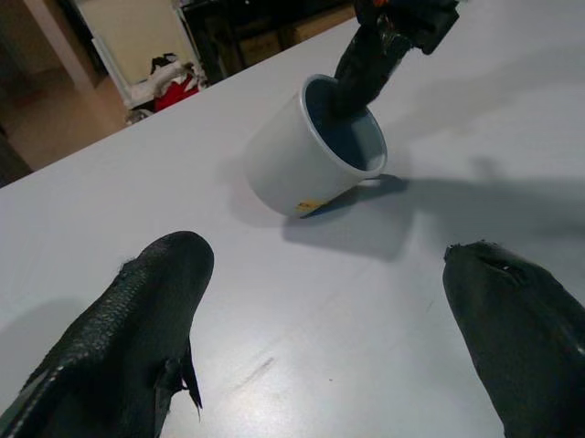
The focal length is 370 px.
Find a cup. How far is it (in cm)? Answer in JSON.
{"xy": [307, 155], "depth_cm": 24.0}
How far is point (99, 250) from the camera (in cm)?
34.0
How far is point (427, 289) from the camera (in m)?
0.226
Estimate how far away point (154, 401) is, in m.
0.070
